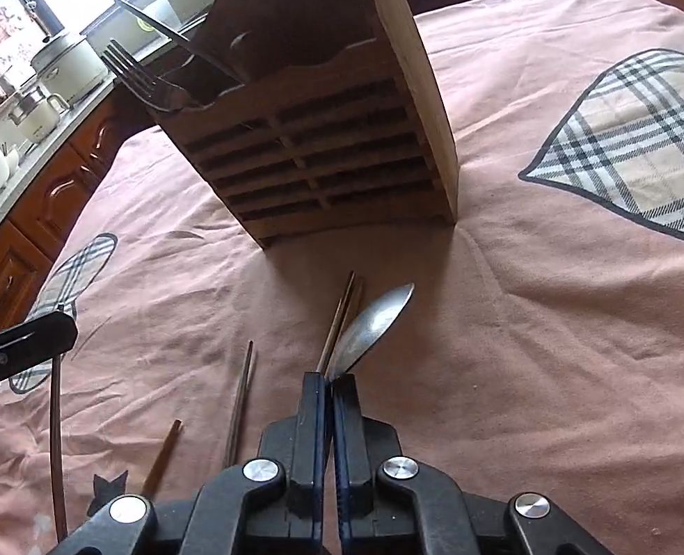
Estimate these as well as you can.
Can you tell how far point <472, 291> is from the camera?
A: 12.2 cm B: 20.7 cm C: 35.0 cm D: 7.2 cm

B

distance camera point <363, 425>
A: 63.1 cm B: 9.8 cm C: 18.2 cm D: 33.9 cm

B

If you measured straight from point <363, 425> to point <454, 146> with a ruler, what would you get?
A: 21.3 cm B: 30.2 cm C: 10.6 cm D: 15.0 cm

A

the camera and point <345, 415> less than 6 cm apart?
A: Yes B: No

B

